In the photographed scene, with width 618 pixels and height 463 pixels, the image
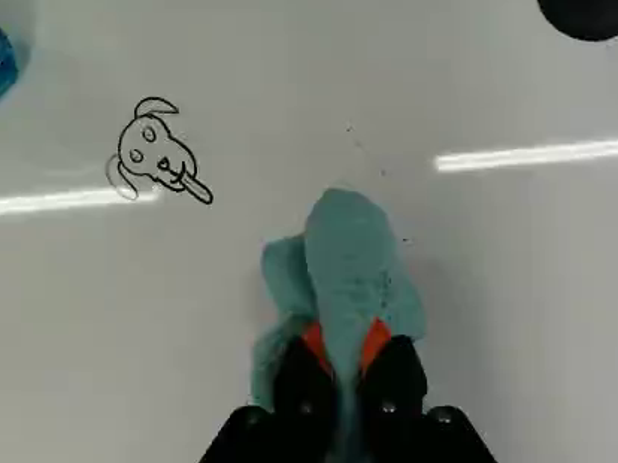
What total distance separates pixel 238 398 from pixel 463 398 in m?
0.174

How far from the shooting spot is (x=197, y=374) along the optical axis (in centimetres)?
28.0

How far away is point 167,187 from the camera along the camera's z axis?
0.321 m

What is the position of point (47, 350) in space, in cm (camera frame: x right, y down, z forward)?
(-20.9, 9.6, 29.8)

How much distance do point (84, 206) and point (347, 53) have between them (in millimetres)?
263

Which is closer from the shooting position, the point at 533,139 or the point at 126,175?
the point at 533,139

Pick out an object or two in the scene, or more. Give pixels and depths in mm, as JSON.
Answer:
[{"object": "towel", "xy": [354, 259], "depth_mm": 165}, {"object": "dog doodle", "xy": [157, 160], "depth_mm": 327}]

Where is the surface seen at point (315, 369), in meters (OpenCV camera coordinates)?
(0.003, 0.053, 0.131)

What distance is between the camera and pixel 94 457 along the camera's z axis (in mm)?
270

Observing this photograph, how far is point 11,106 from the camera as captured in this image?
0.352 m

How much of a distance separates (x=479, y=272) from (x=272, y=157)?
0.650 ft

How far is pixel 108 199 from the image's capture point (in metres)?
0.324

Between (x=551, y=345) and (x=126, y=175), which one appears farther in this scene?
(x=126, y=175)

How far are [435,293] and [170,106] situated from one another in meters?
0.277

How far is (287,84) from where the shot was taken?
0.328 meters

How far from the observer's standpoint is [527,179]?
0.946 ft

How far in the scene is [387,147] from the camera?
307 mm

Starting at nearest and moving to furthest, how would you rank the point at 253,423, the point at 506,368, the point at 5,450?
the point at 253,423 < the point at 506,368 < the point at 5,450
